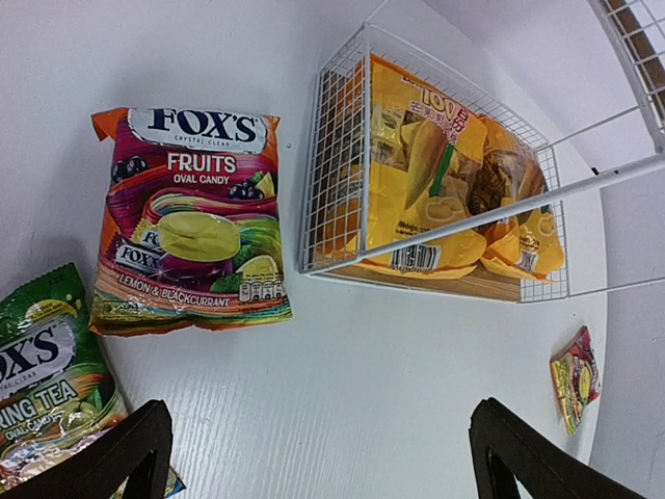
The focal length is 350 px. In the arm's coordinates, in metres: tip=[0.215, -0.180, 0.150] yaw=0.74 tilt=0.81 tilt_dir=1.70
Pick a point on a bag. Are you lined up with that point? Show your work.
Bag: at (190, 246)
Spot straight below the gripper: (204, 360)
Offset right in the picture: about -0.017 m
Offset up in the picture: about 0.071 m
Picture right, in the arm's axes = (cos(yaw), sin(yaw)) = (cos(0.74), sin(0.74)) = (0.738, 0.674)
Picture up, in the arm's axes = (-sin(yaw), cos(yaw)) = (-0.674, 0.738)
Move = offset right * picture right + offset up * picture up = -0.017 * (0.738, 0.674) + 0.071 * (-0.674, 0.738) = (-0.060, 0.041) m
Target = tip + move = (0.215, -0.180) + (-0.060, 0.041) = (0.155, -0.139) m
Length of the move = sqrt((-0.060)^2 + 0.041^2) = 0.073 m
Lined up (within 0.02 m)? 0.073 >= 0.02, so no
